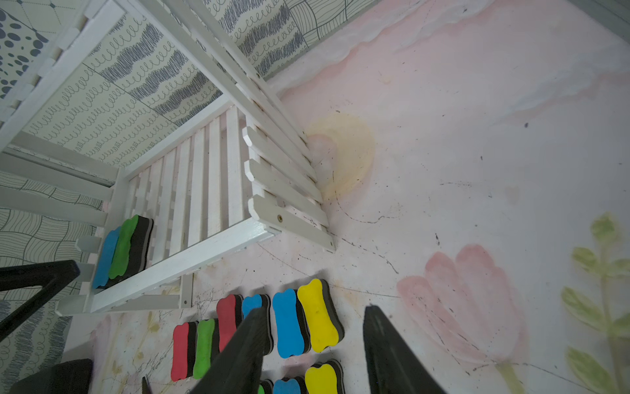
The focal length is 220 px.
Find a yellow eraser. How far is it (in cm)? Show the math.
Position in the image: (313, 293)
Edges: (306, 318), (335, 310)
Size in pixels = sqrt((335 - 306)**2 + (318 - 310)**2) = 30 px
True size ~ 3.7 cm
Distance from the camera = focal length * true size / size in pixels = 220 * 3.7 / 30 = 27.1 cm
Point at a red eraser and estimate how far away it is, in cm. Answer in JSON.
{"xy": [228, 305], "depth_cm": 33.4}
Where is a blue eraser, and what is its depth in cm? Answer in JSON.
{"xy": [101, 276], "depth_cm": 27.4}
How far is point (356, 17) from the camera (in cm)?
46.8
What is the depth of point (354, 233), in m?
0.301
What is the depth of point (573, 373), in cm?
17.9
